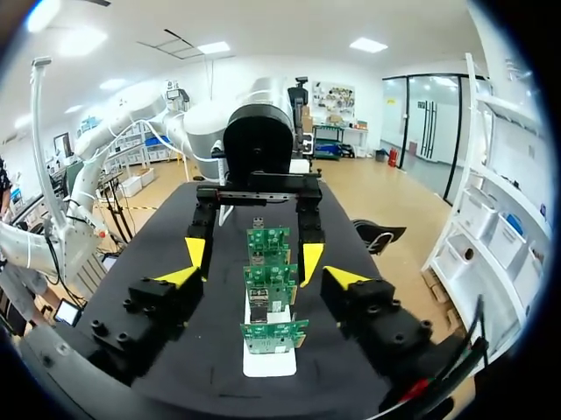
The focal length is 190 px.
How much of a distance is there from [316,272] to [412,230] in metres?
1.891

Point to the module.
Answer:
(260, 306)

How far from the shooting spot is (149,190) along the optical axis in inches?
105.10

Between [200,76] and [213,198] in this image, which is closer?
[213,198]

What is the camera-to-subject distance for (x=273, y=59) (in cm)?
301.2

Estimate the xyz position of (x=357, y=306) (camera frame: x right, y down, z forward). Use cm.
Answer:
(3.6, 4.2, 6.2)

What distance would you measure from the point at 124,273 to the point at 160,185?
2.928m

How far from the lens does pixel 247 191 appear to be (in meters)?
0.199

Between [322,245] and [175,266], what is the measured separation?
1.218 ft

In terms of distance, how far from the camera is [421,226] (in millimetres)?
1610

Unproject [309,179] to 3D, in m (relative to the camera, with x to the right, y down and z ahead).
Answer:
(0.044, -0.027, 0.196)

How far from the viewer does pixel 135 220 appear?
6.268 ft

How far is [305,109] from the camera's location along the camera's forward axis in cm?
299.2

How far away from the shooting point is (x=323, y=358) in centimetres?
20.5

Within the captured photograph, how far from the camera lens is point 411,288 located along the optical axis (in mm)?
980

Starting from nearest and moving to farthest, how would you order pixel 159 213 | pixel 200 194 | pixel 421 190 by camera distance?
pixel 200 194, pixel 159 213, pixel 421 190

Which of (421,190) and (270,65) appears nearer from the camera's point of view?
(421,190)

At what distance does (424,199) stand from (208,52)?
4.826m
